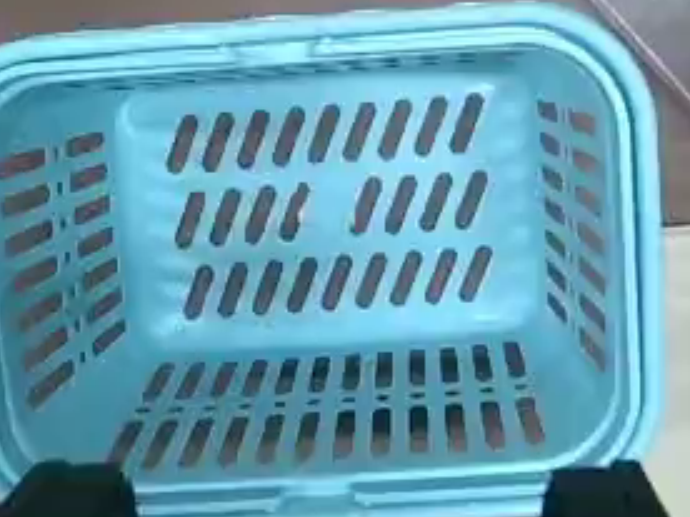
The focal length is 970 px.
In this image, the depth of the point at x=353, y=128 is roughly 591 millimetres.
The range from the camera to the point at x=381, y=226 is 603 millimetres.
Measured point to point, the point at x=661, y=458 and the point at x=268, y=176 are 311 millimetres apart.
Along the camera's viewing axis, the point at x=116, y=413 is 544 millimetres out.
